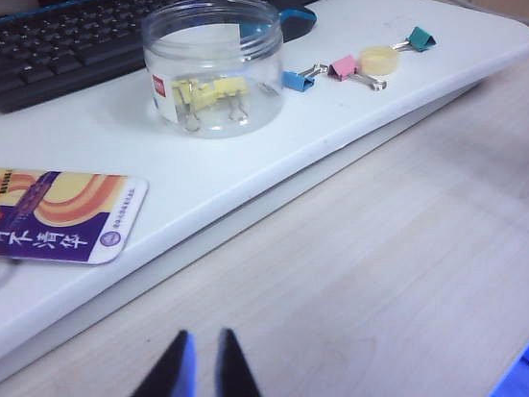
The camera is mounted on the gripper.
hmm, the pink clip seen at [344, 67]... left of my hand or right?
Right.
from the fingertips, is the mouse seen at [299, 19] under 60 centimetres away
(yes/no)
Yes.
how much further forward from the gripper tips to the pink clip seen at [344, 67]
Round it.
Approximately 30 centimetres.
